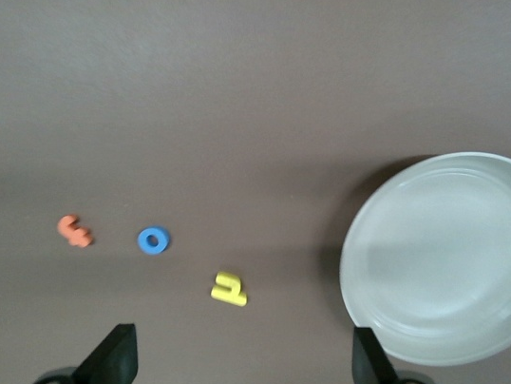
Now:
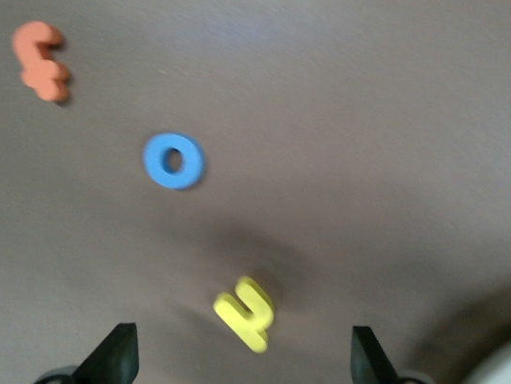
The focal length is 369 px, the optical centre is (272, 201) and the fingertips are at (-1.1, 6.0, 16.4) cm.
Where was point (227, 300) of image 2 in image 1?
[215, 288]
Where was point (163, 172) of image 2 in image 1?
[151, 247]
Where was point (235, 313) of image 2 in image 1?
[222, 292]
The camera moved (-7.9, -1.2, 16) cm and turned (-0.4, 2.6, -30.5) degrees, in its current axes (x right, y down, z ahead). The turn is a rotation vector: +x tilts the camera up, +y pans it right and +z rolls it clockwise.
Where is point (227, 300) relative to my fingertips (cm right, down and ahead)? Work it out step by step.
In image 1: (215, 288)
Lens distortion: small
Without the rotation = (215, 288) rotated by (0.4, -2.6, 30.5) degrees = (162, 241)
Disparity in x = 162 - 227 = -65 px
Pixels from centre = 162 - 272 = -110 px
Depth = (focal length * move right - pixels from centre * move ahead) / disparity = (369 * (-7.9) - (-110) * 16) / (-65) = (-2915.1 - (-1760)) / (-65) = -1155.1 / (-65) = 17.8 cm
Right of the camera = (x - centre x) * depth / focal length = (227 - 272) * 17.8 / 369 = -2.2 cm
Down from the camera = (y - centre y) * depth / focal length = (300 - 201) * 17.8 / 369 = 4.8 cm
Offset = (right, down, depth) - fingertips = (-2.2, 4.8, 17.8) - (-1.1, 6.0, 16.4) = (-1.1, -1.2, 1.4) cm
Is that point where the fingertips would close? no
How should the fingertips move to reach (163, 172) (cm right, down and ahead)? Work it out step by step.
In image 1: (151, 247)
Lens distortion: small
Without the rotation = (151, 247) rotated by (0.4, -2.6, 30.5) degrees = (127, 172)
Disparity in x = 127 - 163 = -36 px
Pixels from centre = 127 - 272 = -145 px
Depth = (focal length * move right - pixels from centre * move ahead) / disparity = (369 * (-7.9) - (-145) * 16) / (-36) = (-2915.1 - (-2320)) / (-36) = -595.1 / (-36) = 16.5 cm
Right of the camera = (x - centre x) * depth / focal length = (163 - 272) * 16.5 / 369 = -4.9 cm
Down from the camera = (y - centre y) * depth / focal length = (172 - 201) * 16.5 / 369 = -1.3 cm
Offset = (right, down, depth) - fingertips = (-4.9, -1.3, 16.5) - (-1.1, 6.0, 16.4) = (-3.8, -7.3, 0.1) cm
Is that point where the fingertips would close? no
